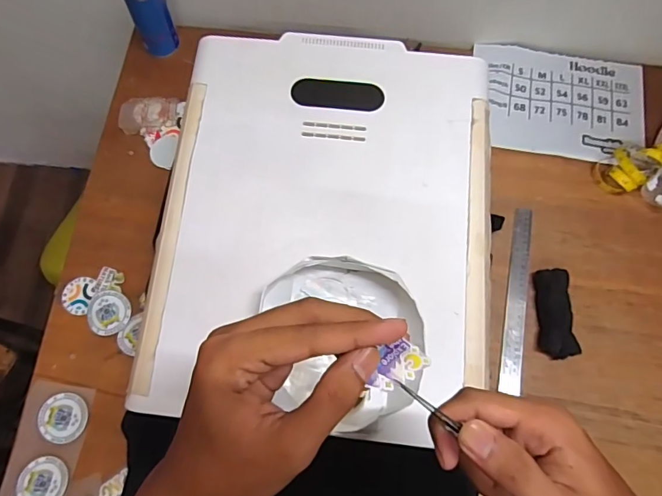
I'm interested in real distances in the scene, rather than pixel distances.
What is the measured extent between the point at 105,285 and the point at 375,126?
1.542ft

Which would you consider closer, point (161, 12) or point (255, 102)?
point (255, 102)

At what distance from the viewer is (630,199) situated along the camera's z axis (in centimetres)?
78.2

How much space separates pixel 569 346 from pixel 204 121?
600mm

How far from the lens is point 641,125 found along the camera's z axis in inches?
32.81

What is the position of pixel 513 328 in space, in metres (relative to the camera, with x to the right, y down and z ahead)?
(0.271, 0.121, 0.716)

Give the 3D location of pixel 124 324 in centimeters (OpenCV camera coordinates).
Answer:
(-31.2, 11.6, 67.9)

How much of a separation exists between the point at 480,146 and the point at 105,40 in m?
1.590

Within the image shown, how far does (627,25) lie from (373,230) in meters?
1.007

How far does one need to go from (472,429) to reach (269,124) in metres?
0.469

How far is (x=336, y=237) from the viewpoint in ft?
1.892

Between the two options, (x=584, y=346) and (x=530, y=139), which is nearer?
(x=584, y=346)

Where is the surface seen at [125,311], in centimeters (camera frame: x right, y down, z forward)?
(-31.3, 9.8, 68.5)

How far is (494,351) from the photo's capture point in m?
0.710

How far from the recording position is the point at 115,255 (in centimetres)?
70.7

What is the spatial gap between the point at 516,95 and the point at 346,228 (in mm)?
477

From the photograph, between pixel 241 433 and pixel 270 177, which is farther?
pixel 270 177

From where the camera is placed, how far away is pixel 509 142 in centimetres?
83.3

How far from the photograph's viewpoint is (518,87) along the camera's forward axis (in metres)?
0.850

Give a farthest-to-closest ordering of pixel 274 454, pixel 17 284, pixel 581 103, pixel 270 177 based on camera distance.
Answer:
pixel 17 284 → pixel 581 103 → pixel 270 177 → pixel 274 454

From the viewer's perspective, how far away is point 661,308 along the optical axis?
737 millimetres

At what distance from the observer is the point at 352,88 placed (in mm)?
630

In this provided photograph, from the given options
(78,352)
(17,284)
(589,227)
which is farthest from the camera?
(17,284)
